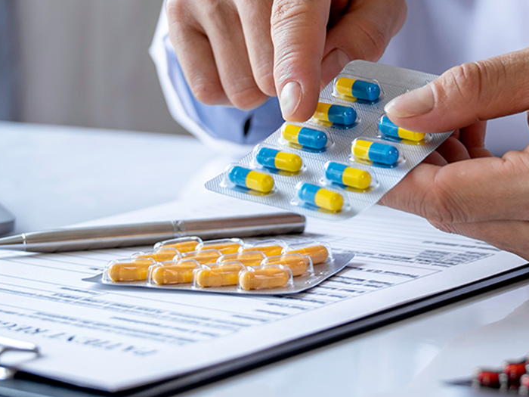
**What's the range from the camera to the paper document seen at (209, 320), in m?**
roughly 0.399 meters

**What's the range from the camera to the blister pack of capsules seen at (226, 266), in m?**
roughly 0.439 meters

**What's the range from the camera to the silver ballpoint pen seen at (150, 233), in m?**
roughly 0.504 meters

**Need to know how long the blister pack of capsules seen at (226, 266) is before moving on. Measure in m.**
roughly 0.104 meters

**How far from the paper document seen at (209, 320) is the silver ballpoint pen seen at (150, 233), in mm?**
roughly 110 millimeters

